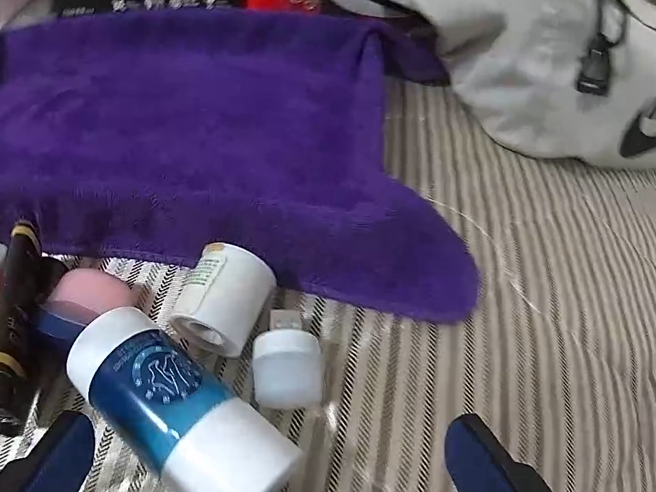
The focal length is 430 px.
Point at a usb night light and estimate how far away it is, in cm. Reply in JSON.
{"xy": [287, 367], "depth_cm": 13.6}
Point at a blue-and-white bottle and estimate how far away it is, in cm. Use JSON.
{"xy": [182, 413], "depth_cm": 11.1}
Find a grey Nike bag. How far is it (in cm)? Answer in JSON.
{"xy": [577, 27], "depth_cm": 15.5}
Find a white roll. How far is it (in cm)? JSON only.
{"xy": [224, 297], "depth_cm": 14.3}
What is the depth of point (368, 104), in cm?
20.0
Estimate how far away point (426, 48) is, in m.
0.25
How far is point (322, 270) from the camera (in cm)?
16.0
